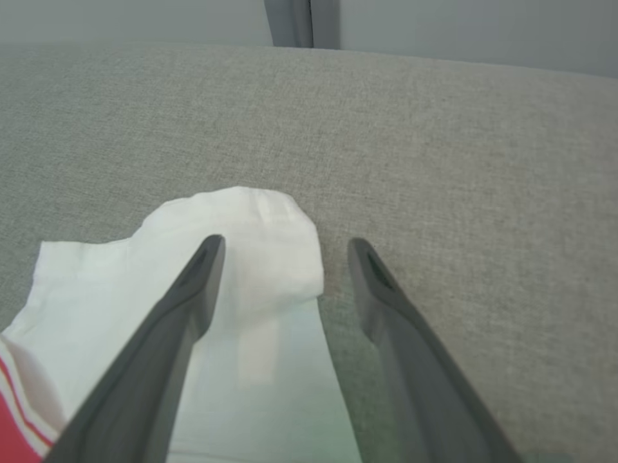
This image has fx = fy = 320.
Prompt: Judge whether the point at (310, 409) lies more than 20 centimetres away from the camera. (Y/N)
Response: N

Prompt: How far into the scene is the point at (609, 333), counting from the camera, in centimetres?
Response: About 12 centimetres.

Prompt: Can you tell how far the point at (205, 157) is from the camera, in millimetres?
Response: Close to 167 millimetres.

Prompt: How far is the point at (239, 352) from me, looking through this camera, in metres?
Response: That's 0.12 metres.

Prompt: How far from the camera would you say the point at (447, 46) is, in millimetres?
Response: Depth: 453 millimetres.

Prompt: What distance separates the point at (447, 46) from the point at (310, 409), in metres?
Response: Looks like 0.51 metres.

